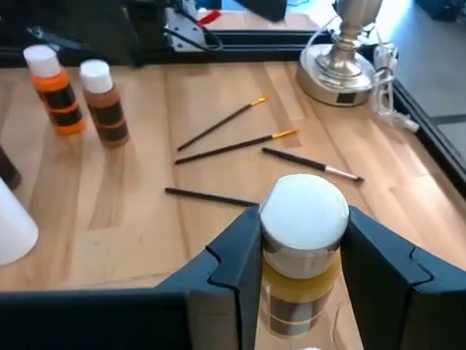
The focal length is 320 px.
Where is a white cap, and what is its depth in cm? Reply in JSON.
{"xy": [41, 56], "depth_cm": 32.1}
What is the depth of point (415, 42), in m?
2.616
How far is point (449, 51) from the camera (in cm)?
260.8
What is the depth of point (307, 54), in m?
0.518
